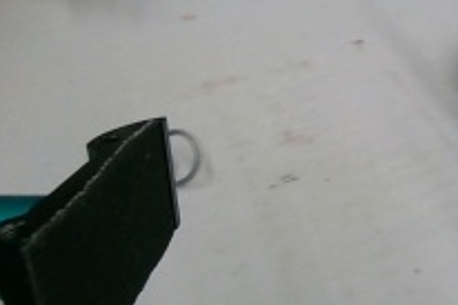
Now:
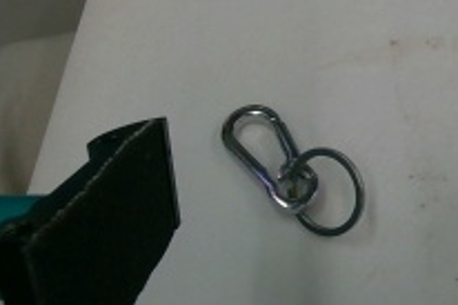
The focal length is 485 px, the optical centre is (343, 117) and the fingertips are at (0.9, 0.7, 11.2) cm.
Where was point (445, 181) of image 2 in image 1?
[253, 143]
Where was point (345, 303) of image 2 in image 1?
[201, 216]
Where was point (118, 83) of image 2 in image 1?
[7, 144]
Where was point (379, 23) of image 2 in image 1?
[194, 76]
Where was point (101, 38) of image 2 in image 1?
out of view
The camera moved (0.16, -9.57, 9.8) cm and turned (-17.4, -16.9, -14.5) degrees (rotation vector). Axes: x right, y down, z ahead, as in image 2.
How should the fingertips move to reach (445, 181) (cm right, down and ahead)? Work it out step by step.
Same point in image 1: (253, 143)
Lens distortion: small
With the camera's turn undone = (253, 143) rotated by (17.4, 16.9, 14.5) degrees = (412, -12)
Parallax in y = -12 − 181 = -193 px
Pixels from centre = -12 − 117 = -129 px
Depth = (focal length × move down − pixels from centre × move ahead) / parallax = (485 × (-9.57) − (-129) × 9.8) / (-193) = (-4641.45 − (-1264.2)) / (-193) = -3377.25 / (-193) = 17.5 cm
Right of the camera = (x − centre x) × depth / focal length = (445 − 343) × 17.5 / 485 = 3.7 cm
Down from the camera = (y − centre y) × depth / focal length = (181 − 117) × 17.5 / 485 = 2.3 cm
From the fingertips = (right, down, depth) − fingertips = (3.7, 2.3, 17.5) − (0.9, 0.7, 11.2) = (2.8, 1.6, 6.3) cm
Between the fingers? no
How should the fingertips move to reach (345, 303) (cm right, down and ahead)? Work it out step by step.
Same point in image 1: (201, 216)
Lens distortion: small
With the camera's turn undone = (201, 216) rotated by (17.4, 16.9, 14.5) degrees = (347, 48)
Parallax in y = 48 − 303 = -255 px
Pixels from centre = 48 − 117 = -69 px
Depth = (focal length × move down − pixels from centre × move ahead) / parallax = (485 × (-9.57) − (-69) × 9.8) / (-255) = (-4641.45 − (-676.2)) / (-255) = -3965.25 / (-255) = 15.6 cm
Right of the camera = (x − centre x) × depth / focal length = (345 − 343) × 15.6 / 485 = 0.1 cm
Down from the camera = (y − centre y) × depth / focal length = (303 − 117) × 15.6 / 485 = 6.0 cm
From the fingertips = (right, down, depth) − fingertips = (0.1, 6.0, 15.6) − (0.9, 0.7, 11.2) = (-0.8, 5.3, 4.4) cm
Between the fingers? no
